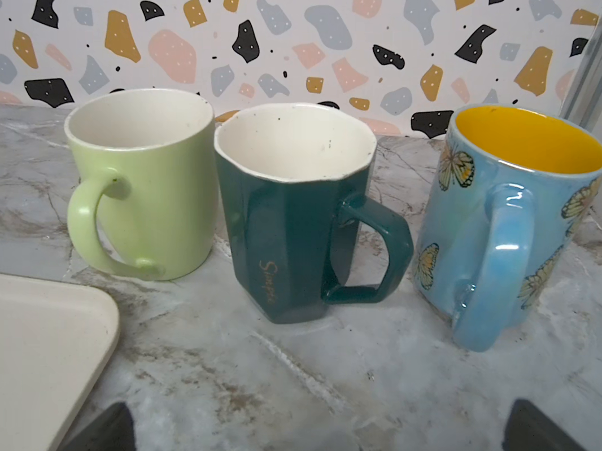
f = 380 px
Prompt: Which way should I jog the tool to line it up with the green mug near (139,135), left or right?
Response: left

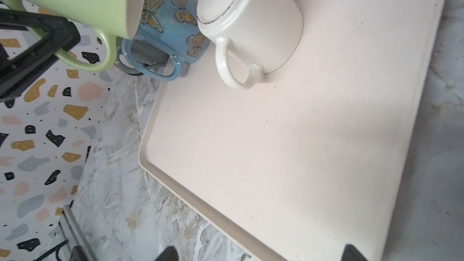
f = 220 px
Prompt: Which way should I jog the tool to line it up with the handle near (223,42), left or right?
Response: left

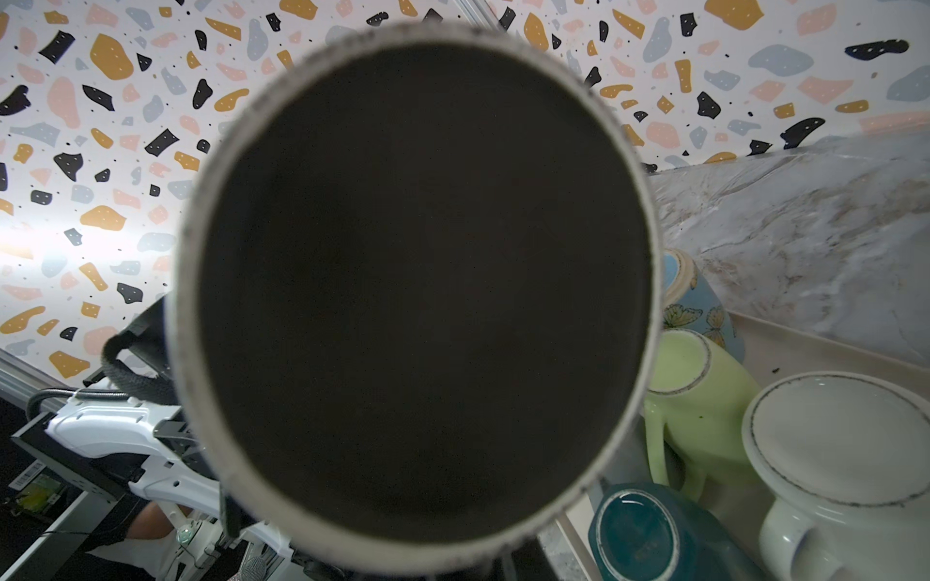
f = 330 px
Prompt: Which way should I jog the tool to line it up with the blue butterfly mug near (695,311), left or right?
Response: right

